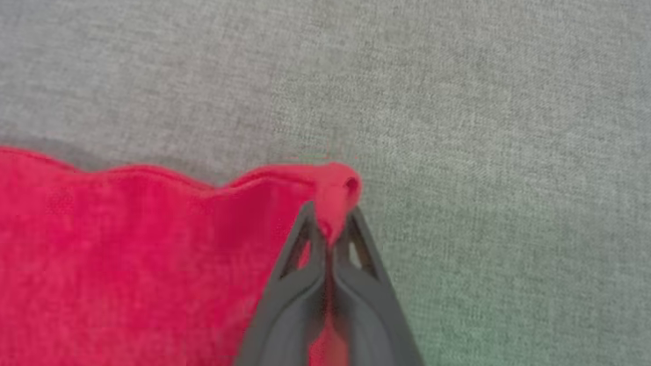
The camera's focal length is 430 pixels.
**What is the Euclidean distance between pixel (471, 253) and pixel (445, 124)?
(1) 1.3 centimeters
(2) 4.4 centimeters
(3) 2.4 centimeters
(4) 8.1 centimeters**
2

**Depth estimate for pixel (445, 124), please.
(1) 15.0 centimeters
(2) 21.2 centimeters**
1

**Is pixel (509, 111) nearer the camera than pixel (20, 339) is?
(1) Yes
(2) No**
2

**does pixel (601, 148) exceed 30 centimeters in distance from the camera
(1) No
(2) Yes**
1

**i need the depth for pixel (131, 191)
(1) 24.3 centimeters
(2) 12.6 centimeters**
2

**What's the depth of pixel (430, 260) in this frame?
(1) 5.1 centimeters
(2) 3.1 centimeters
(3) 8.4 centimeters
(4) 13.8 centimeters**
4

